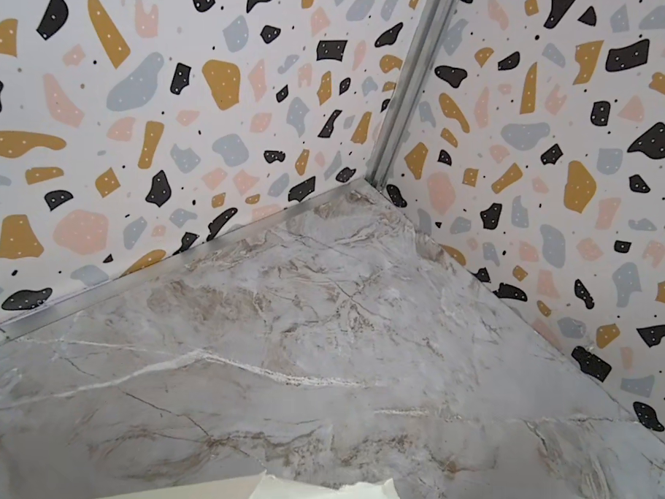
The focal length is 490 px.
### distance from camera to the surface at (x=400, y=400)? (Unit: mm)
I'd estimate 539 mm.

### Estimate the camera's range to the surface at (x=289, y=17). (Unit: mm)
Somewhere near 553 mm.

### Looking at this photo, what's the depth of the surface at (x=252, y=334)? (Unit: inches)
Its depth is about 21.5 in.

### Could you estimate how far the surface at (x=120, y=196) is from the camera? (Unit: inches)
It's roughly 20.4 in from the lens.

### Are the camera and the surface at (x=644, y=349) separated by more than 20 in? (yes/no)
Yes.

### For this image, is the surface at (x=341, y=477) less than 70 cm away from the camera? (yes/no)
Yes.

